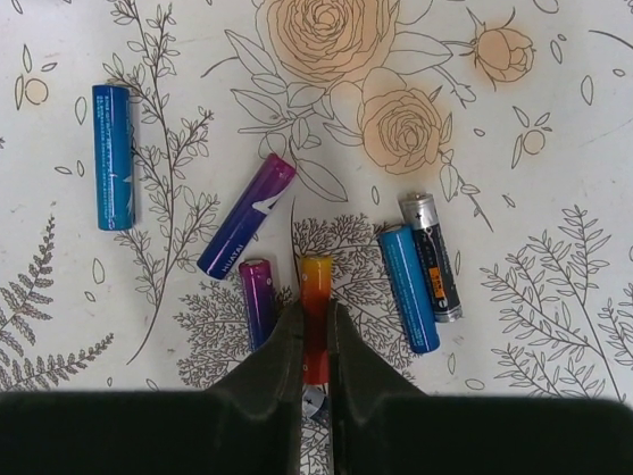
**Does point (221, 13) sit beyond the 6 cm mark from the camera? Return JSON.**
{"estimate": true}

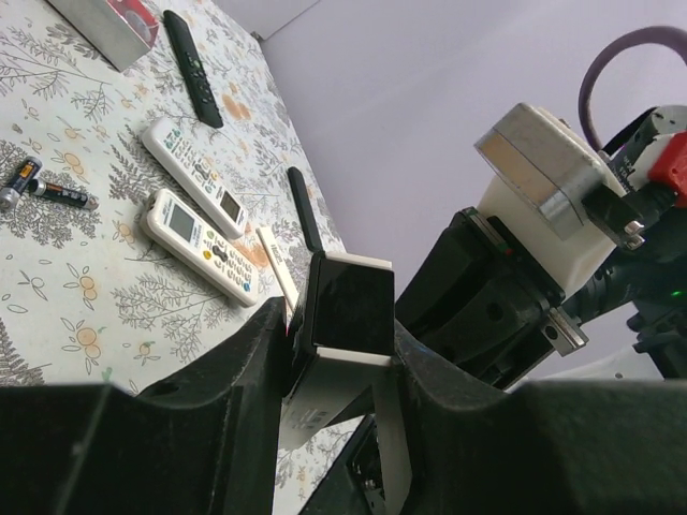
**Does point (426, 119) sit beyond the 200 cm mark from the camera? Return JSON.**
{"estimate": false}

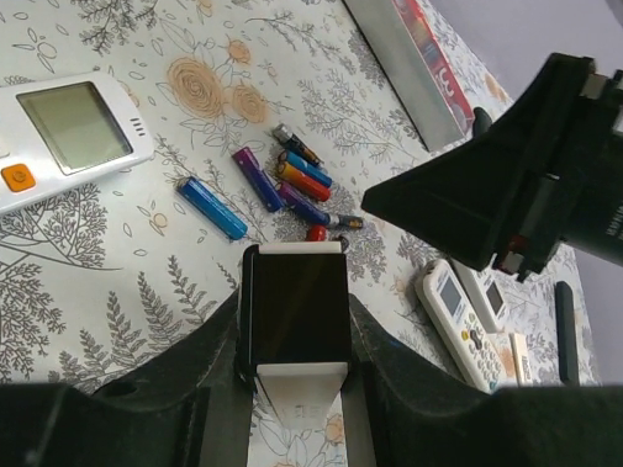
**Does point (128, 79) sit beyond the 10 cm mark from the camera? Return JSON.**
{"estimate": true}

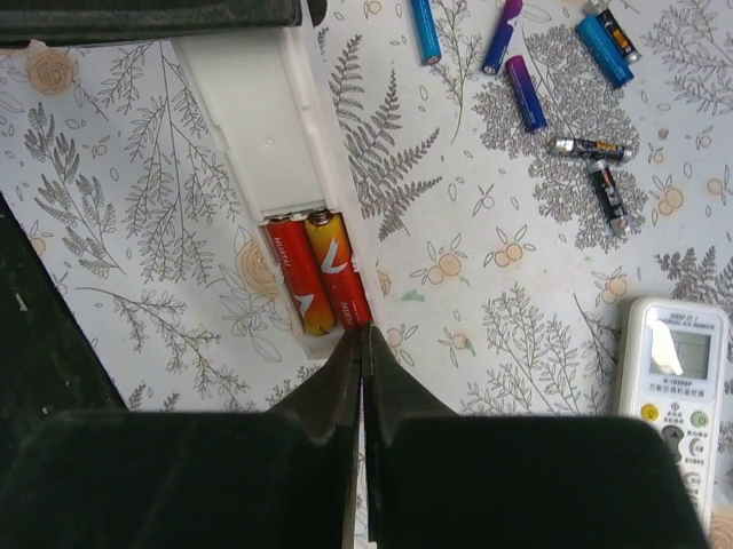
**Does point (33, 28) sit beyond the 4 cm mark from the camera? Return JSON.**
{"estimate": true}

